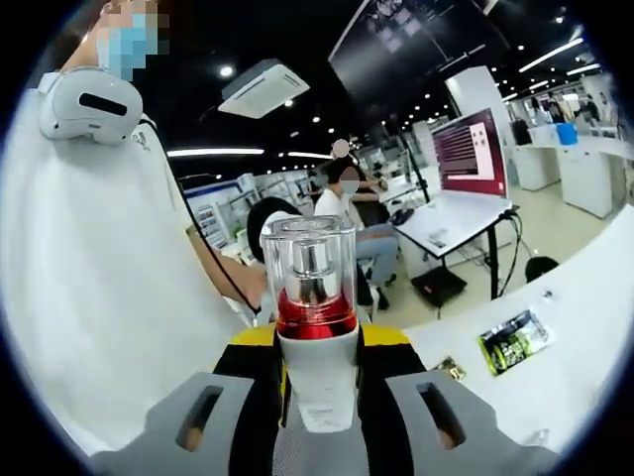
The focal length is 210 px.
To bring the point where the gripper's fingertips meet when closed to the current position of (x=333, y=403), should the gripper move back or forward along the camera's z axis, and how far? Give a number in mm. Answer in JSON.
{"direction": "back", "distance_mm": 34}

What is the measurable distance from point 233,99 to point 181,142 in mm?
1468

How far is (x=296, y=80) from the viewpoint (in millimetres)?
2079

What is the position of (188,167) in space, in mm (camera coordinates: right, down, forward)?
(-2902, -1488, 3844)

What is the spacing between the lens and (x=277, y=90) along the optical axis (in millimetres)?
2162

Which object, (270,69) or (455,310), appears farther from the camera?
(270,69)

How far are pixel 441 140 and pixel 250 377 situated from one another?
30.05 inches

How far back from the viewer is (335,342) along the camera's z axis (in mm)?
84

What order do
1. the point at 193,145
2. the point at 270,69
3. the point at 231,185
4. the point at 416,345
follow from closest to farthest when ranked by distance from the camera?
the point at 416,345, the point at 270,69, the point at 193,145, the point at 231,185

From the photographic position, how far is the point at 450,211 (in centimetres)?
51.2

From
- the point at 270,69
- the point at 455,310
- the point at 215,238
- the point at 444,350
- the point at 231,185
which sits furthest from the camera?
the point at 231,185

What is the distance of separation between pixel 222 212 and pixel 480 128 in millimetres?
5172

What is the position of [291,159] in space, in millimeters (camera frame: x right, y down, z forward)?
(-723, -1973, 5259)

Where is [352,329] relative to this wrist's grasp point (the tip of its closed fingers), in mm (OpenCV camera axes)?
(4, -11, -39)

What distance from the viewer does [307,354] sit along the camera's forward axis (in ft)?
0.277

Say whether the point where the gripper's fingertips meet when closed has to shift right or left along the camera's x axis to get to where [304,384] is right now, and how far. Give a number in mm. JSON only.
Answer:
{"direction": "left", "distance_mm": 19}

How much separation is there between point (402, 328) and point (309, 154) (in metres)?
4.558

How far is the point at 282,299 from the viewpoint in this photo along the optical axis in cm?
8.8

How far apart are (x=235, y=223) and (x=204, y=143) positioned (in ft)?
7.376

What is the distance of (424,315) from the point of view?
135.0 cm

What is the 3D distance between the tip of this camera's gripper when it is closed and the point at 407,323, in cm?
153.2

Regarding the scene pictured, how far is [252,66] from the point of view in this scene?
1.695m

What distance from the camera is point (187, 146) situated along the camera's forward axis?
115.13 inches

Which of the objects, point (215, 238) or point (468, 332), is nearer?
point (468, 332)

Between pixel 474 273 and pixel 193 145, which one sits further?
pixel 193 145

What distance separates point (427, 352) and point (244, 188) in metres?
5.718

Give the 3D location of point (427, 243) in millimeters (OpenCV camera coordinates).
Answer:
(246, 21, 431)
